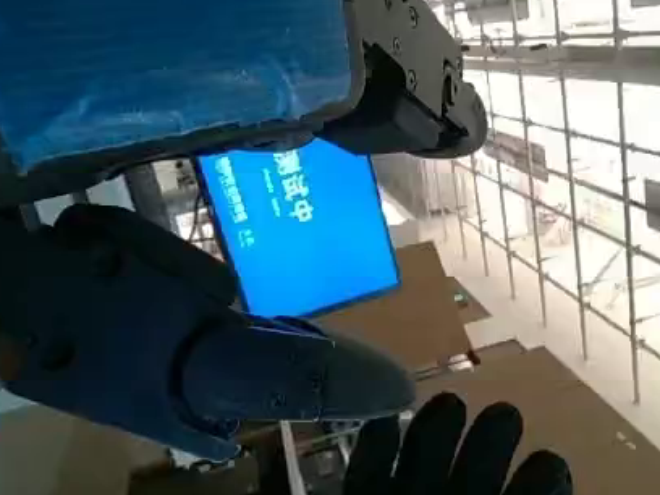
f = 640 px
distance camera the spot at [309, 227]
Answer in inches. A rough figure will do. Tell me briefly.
The estimated depth of the spot at [309, 227] from the camera is 52 inches.
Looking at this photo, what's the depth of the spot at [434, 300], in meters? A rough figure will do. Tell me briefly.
The depth of the spot at [434, 300] is 4.15 meters.
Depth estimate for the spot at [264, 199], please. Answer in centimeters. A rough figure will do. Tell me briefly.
The camera sees the spot at [264, 199] at a depth of 129 centimeters.
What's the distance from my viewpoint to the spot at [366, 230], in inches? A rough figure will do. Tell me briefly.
Seen from the camera, the spot at [366, 230] lies at a depth of 53 inches.
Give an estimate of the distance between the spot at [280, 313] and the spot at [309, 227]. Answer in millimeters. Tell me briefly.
The spot at [280, 313] and the spot at [309, 227] sit about 192 millimeters from each other.
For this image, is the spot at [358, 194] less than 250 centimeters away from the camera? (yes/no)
yes
